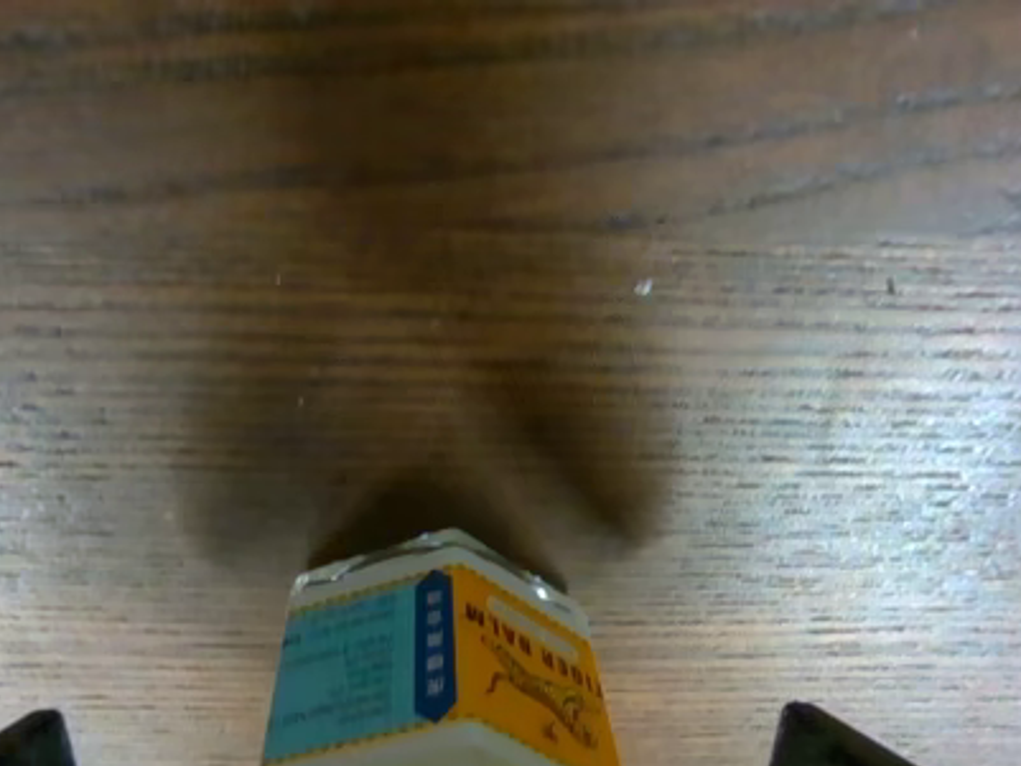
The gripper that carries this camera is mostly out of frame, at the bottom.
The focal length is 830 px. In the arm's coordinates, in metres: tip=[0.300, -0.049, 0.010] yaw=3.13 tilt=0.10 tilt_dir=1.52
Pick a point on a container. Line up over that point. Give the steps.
Container: at (441, 762)
Going straight down, the gripper lands at: (425, 616)
Offset right in the picture: about 0.002 m
Offset up in the picture: about 0.016 m (as if seen from straight overhead; perspective puts the point's pixel below the landing spot)
Picture right, in the arm's axes = (cos(yaw), sin(yaw)) = (cos(3.13), sin(3.13)) = (-1.000, 0.012)
Picture up, in the arm's axes = (-sin(yaw), cos(yaw)) = (-0.012, -1.000)
Move = offset right * picture right + offset up * picture up = 0.002 * (-1.000, 0.012) + 0.016 * (-0.012, -1.000) = (-0.002, -0.016) m
New position = tip + move = (0.300, -0.049) + (-0.002, -0.016) = (0.298, -0.065) m
Length of the move = sqrt((-0.002)^2 + (-0.016)^2) = 0.016 m
Lined up already (within 0.02 m)? 0.016 < 0.02, so yes
